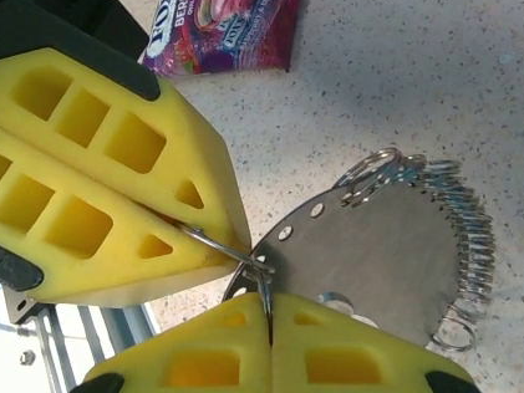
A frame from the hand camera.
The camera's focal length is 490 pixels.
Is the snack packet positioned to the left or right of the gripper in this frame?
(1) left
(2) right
(1) left
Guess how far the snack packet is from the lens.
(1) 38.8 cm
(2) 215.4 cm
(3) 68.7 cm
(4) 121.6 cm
(1) 38.8 cm
